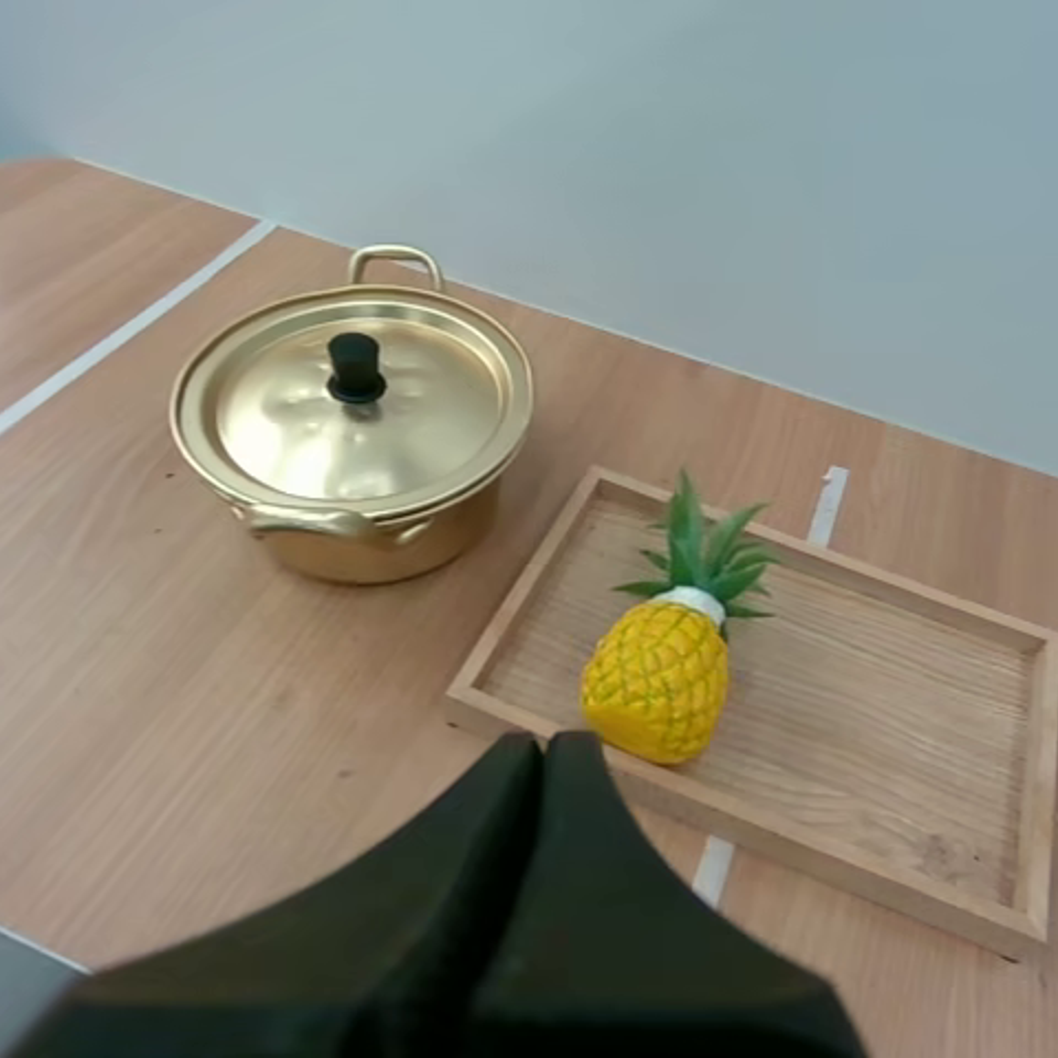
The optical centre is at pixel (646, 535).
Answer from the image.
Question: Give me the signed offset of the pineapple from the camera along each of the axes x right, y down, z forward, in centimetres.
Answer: 0.6, 5.4, 34.1

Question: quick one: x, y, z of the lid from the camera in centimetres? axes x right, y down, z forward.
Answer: -10.1, -6.5, 41.7

